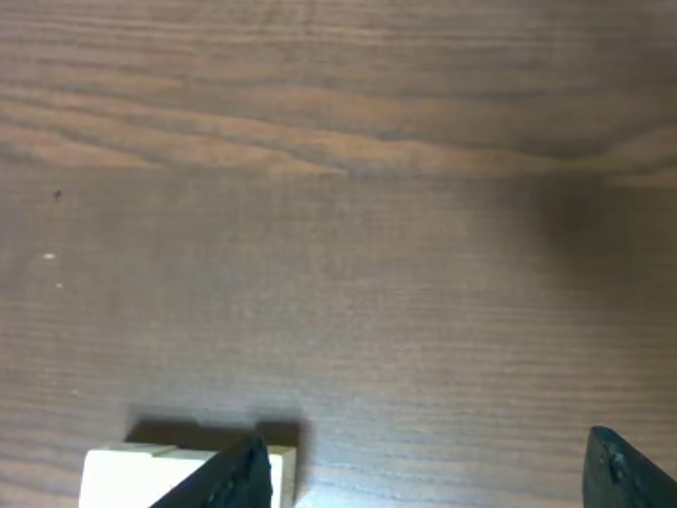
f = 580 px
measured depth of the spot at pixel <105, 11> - 367 mm.
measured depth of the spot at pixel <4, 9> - 378 mm.
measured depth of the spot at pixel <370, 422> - 292 mm.
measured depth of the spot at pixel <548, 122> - 308 mm.
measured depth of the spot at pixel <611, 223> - 291 mm.
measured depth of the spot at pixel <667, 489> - 69 mm.
